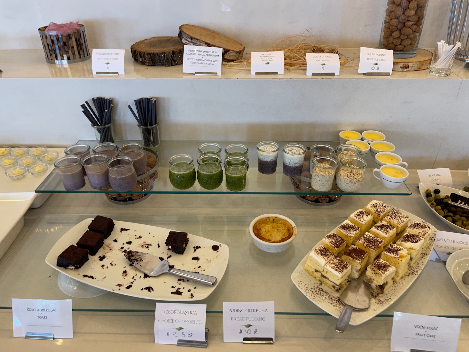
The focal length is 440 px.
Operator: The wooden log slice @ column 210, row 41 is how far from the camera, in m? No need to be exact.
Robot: 1.25 metres
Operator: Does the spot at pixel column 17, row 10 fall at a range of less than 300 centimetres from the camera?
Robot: yep
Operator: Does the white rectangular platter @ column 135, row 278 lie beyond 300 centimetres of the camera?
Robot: nope
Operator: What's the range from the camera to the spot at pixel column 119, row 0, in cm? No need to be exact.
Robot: 132 centimetres
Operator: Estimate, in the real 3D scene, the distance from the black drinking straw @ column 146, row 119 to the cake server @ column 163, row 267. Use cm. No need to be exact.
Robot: 44 centimetres
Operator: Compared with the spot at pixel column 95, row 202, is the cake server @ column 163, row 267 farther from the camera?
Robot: nope
